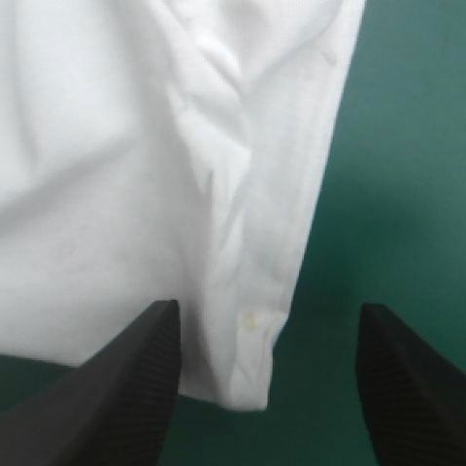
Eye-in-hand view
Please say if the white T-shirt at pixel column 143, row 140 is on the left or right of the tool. For the white T-shirt at pixel column 143, row 140, it's left.
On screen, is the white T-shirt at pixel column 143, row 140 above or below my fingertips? In the image, the white T-shirt at pixel column 143, row 140 is above the fingertips.
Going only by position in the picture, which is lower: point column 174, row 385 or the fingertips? Point column 174, row 385 is lower in the picture.
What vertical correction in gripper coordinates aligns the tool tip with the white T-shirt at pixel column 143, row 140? Move 46 millimeters up.
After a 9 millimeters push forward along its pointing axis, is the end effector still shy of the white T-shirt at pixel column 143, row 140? yes
